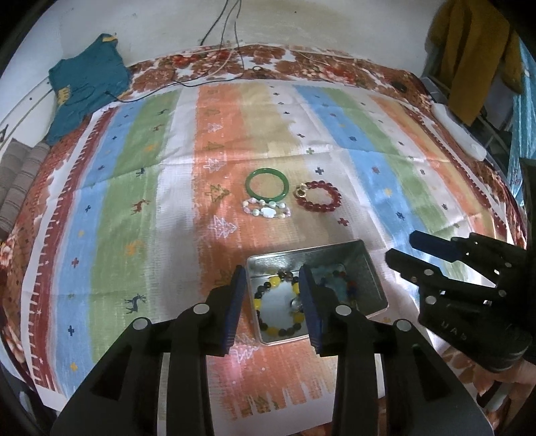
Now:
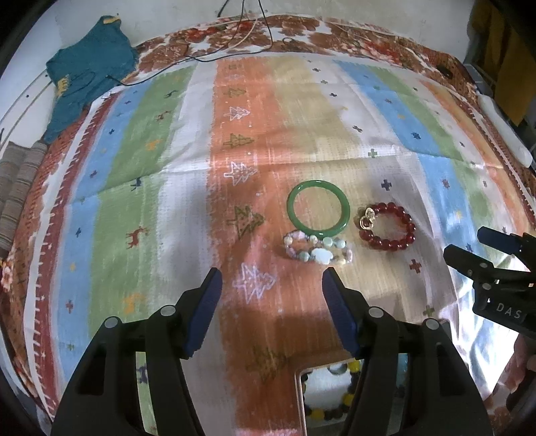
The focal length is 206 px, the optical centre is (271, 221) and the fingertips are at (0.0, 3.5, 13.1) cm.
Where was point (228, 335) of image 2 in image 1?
[203, 259]
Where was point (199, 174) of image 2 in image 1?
[186, 166]
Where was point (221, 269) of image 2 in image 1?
[200, 220]
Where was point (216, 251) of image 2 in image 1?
[198, 210]
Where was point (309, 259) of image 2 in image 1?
[259, 214]
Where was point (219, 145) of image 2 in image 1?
[200, 148]
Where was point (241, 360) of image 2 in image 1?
[211, 276]
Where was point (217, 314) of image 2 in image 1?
[197, 246]
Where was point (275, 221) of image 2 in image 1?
[237, 193]
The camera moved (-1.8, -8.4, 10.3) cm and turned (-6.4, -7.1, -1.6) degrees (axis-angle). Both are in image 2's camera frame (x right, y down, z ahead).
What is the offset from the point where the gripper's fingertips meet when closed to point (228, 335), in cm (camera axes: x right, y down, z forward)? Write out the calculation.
Match in image 1: (203, 259)
Lens distortion: too large to triangulate
Depth by eye ~ 16.6 cm
Right of the camera ~ -3.9 cm
Down from the camera ~ 10.5 cm
Offset = (right, down, depth) - fingertips = (-3.9, 10.5, 16.6) - (0.0, 3.5, 13.1) = (-3.9, 7.0, 3.5) cm
Between the fingers? no
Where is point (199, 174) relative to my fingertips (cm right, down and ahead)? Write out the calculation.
Match in image 1: (186, 166)
Lens distortion: too large to triangulate
Depth by eye ~ 24.7 cm
Right of the camera ~ -9.3 cm
Down from the camera ~ -6.0 cm
Offset = (right, down, depth) - fingertips = (-9.3, -6.0, 24.7) - (0.0, 3.5, 13.1) = (-9.3, -9.5, 11.6) cm
Between the fingers? no
